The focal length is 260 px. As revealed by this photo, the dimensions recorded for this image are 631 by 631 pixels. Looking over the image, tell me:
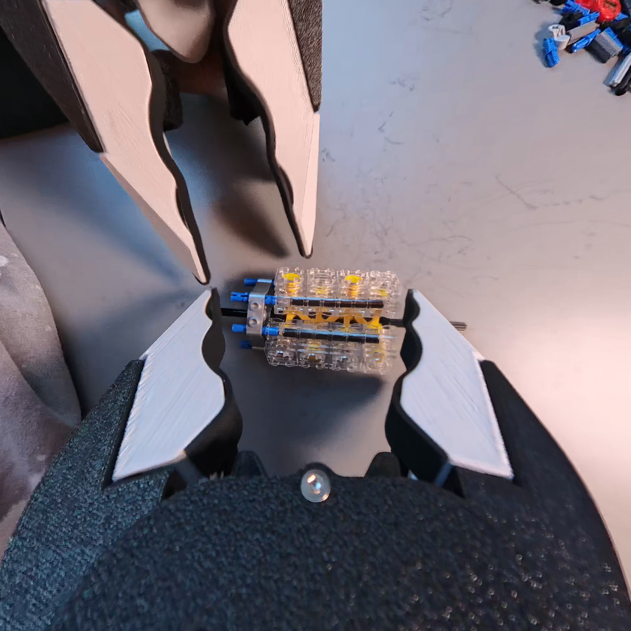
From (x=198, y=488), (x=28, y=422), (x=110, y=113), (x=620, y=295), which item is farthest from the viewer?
(x=620, y=295)

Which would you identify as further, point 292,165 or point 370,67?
point 370,67

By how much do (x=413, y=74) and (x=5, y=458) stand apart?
30.4 centimetres

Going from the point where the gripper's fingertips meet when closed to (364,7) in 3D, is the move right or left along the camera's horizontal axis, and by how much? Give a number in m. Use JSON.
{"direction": "right", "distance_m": 0.034}

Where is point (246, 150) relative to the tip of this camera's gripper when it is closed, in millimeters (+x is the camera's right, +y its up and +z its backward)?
(-45, 95, -23)

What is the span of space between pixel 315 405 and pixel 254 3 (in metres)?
0.174

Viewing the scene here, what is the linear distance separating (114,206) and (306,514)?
213 millimetres

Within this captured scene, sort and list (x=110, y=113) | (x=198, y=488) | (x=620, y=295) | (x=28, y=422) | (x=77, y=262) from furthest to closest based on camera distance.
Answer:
(x=77, y=262) > (x=620, y=295) > (x=28, y=422) > (x=110, y=113) > (x=198, y=488)

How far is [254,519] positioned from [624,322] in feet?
0.699

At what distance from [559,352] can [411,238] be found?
0.343 ft

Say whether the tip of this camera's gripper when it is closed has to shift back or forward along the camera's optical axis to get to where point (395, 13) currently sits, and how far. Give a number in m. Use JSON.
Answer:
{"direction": "forward", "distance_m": 0.028}

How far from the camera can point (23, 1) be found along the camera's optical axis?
0.261 ft

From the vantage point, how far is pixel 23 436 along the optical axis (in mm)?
121

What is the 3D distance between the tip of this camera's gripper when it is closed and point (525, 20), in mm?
228

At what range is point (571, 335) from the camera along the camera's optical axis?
150 millimetres

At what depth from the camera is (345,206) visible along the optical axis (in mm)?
167

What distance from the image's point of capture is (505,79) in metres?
0.170

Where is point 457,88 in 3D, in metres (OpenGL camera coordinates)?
(0.092, 0.147, -0.172)

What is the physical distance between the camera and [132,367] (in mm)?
83

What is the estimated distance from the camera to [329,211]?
16.7cm

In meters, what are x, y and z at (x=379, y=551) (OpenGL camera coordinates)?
(0.011, -0.039, -0.043)

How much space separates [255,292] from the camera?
0.139 m

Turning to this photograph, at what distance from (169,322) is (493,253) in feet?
0.660

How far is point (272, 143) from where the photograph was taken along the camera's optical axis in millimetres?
114

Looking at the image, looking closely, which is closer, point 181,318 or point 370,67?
point 181,318

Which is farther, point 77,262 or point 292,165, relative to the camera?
point 77,262

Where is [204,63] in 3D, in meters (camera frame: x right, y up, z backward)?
(-0.057, 0.129, -0.135)
